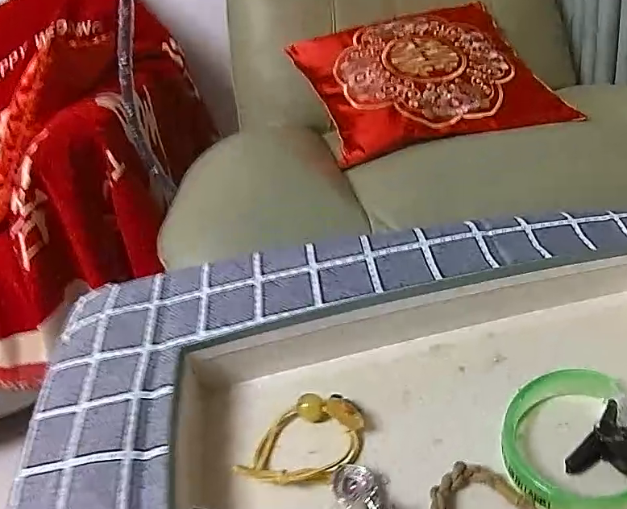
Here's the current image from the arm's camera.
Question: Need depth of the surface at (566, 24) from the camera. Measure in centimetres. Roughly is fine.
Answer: 109

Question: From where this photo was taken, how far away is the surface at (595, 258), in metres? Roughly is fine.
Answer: 0.25

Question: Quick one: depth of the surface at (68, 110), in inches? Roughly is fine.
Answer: 30

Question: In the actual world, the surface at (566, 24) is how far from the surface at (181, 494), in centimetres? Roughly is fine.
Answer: 134

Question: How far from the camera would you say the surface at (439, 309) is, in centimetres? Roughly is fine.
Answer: 26

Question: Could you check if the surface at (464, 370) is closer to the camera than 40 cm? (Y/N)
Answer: Y.

